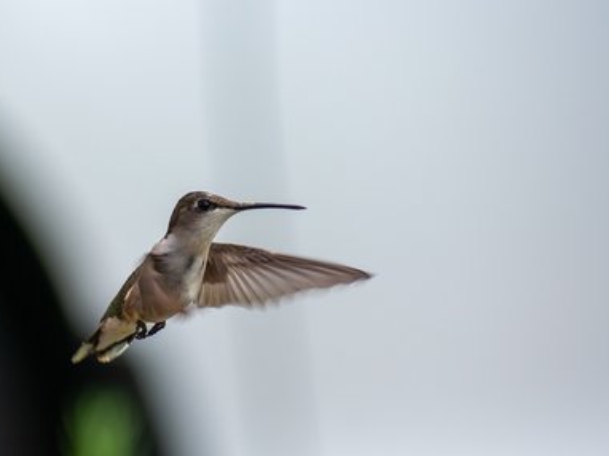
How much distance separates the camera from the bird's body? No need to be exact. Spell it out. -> forty-six centimetres
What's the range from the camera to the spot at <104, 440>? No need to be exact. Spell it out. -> forty-nine centimetres
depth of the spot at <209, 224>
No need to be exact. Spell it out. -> forty-five centimetres
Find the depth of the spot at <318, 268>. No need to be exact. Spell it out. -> fifty-one centimetres
